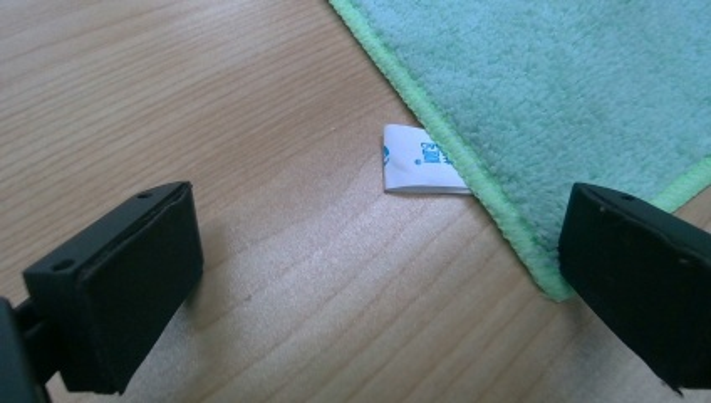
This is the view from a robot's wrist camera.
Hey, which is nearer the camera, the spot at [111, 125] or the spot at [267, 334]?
The spot at [267, 334] sits closer.
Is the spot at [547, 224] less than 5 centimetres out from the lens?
No.
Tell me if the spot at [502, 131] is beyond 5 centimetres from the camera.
Yes.
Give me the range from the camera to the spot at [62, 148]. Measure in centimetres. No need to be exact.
That's 11 centimetres.
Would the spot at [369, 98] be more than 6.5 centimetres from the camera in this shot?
Yes.
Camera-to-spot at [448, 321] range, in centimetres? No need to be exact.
I'd say 9 centimetres.
